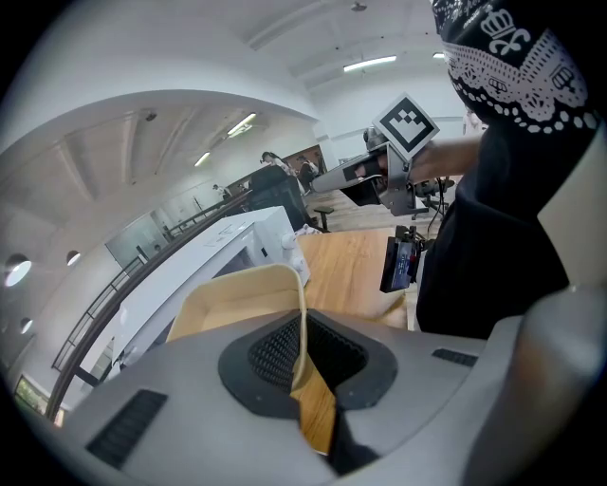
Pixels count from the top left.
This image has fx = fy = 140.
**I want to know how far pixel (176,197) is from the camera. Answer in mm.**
4048 millimeters

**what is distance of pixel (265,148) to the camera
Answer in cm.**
437.6 centimeters

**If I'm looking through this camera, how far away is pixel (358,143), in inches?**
146.0 inches

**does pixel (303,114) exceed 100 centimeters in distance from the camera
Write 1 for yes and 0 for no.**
1

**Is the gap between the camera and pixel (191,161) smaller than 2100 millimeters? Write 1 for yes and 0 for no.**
0

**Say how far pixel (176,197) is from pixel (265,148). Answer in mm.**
3650 millimeters

